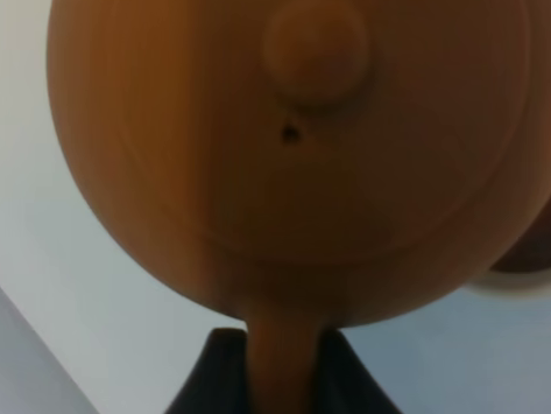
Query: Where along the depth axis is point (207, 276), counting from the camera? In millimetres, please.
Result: 99
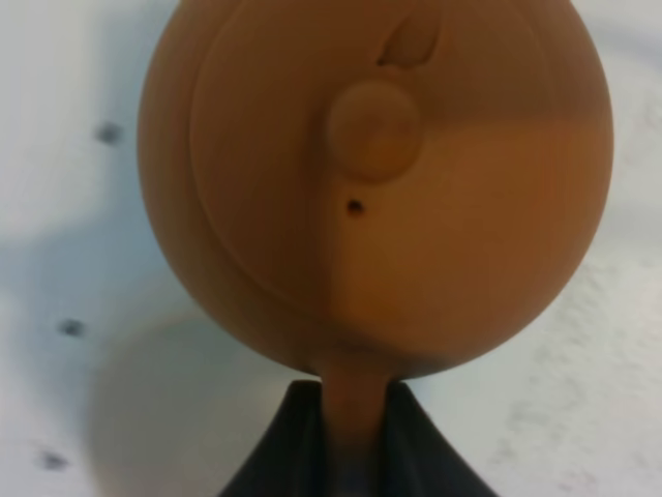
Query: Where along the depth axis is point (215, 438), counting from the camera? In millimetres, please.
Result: 250
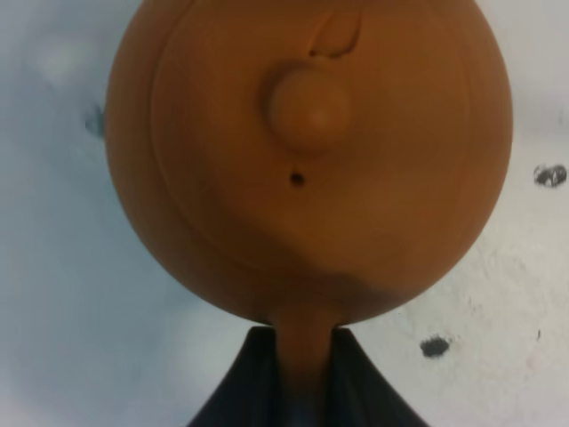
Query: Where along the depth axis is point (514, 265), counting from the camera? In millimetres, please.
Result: 190
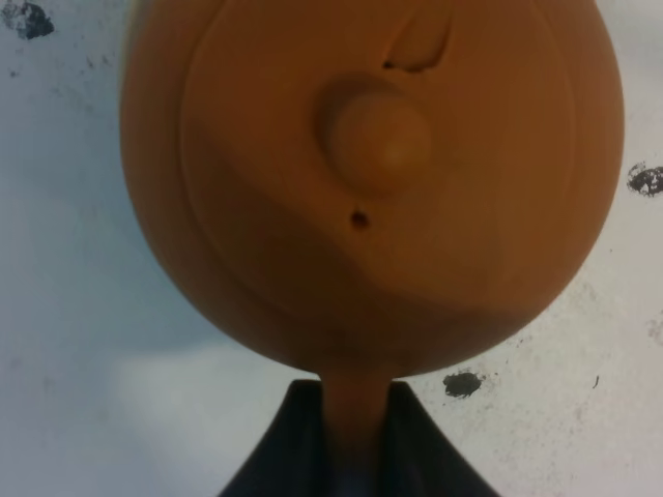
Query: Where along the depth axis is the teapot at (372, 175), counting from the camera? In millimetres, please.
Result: 90
